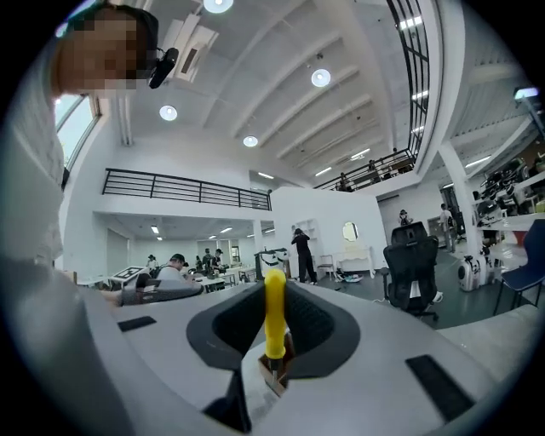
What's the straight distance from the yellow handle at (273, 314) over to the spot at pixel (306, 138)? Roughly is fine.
6.9 m
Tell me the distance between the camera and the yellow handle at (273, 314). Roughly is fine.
0.1 m
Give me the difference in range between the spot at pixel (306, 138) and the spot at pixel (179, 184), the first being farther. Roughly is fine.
1.9 m
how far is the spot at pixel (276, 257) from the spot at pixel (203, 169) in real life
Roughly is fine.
4.3 m
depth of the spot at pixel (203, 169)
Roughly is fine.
4.3 m
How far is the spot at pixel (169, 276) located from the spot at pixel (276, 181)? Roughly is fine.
6.6 m
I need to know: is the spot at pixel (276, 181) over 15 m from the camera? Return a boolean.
false
